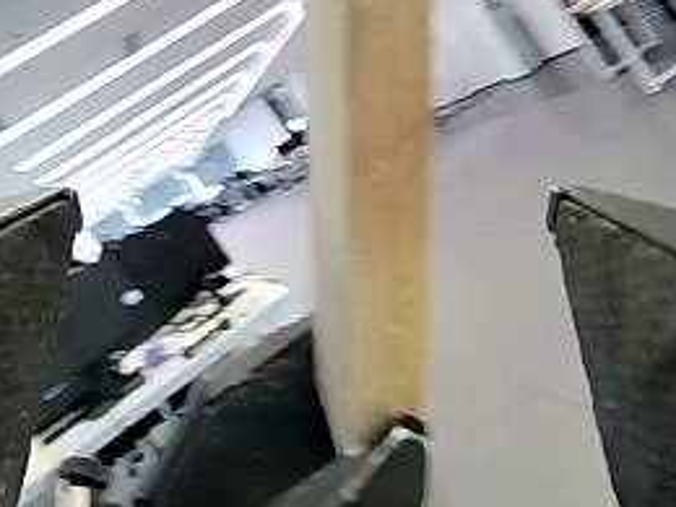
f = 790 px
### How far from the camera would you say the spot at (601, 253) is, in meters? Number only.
0.086

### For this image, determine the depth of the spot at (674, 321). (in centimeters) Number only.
7.1

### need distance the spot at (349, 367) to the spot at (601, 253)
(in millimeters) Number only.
42

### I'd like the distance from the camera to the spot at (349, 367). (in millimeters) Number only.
115

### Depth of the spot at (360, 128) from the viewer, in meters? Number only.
0.097

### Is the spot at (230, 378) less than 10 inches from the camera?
Yes

